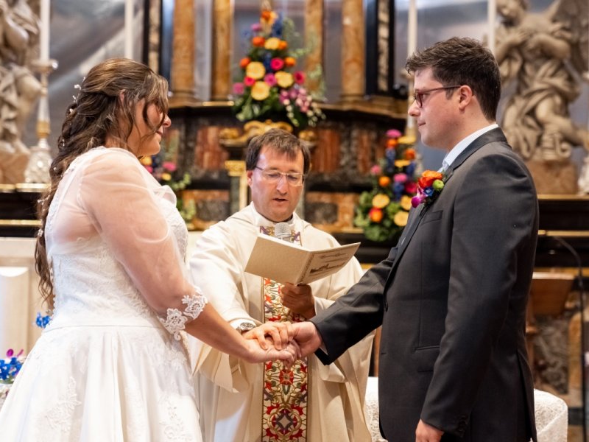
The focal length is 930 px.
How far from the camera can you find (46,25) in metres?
6.35

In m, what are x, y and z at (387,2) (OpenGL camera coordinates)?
(0.74, 1.73, -7.40)

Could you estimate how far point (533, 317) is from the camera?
21.8 ft

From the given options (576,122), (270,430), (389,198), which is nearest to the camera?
(270,430)

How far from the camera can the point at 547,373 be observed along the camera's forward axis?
6888 millimetres

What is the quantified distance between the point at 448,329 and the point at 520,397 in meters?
0.34

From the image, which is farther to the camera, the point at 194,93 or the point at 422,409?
the point at 194,93

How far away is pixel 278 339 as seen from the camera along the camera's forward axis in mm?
3252

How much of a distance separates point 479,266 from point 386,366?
483 mm

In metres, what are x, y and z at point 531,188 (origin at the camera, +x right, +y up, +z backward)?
(0.69, 0.09, -2.72)

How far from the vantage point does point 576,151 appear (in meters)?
7.87

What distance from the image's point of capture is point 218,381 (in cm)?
342

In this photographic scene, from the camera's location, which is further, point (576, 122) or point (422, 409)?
point (576, 122)

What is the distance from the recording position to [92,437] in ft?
8.51

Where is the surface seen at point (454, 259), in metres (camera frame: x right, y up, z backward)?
(0.46, -0.11, -2.68)

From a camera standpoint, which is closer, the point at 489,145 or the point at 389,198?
the point at 489,145

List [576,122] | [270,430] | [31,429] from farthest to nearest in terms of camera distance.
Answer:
[576,122] → [270,430] → [31,429]

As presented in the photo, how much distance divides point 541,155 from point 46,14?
151 inches

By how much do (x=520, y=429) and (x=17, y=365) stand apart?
7.04ft

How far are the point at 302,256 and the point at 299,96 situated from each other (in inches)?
124

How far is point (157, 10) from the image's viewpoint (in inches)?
291

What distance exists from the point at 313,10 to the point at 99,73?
4.71m

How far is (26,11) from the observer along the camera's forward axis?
733cm
